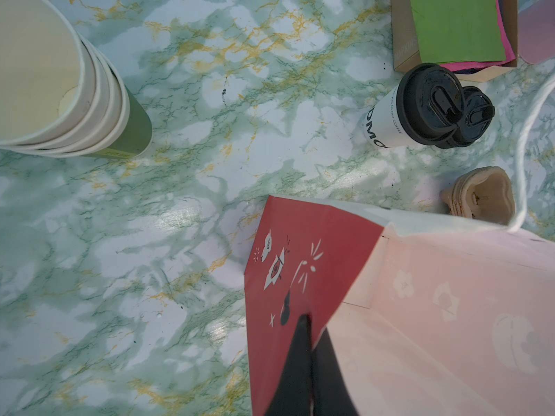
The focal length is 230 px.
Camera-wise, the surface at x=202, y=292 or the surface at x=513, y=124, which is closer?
surface at x=202, y=292
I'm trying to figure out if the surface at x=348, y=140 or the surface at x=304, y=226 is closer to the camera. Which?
surface at x=304, y=226
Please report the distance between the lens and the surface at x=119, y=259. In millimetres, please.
312
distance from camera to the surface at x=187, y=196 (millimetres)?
318
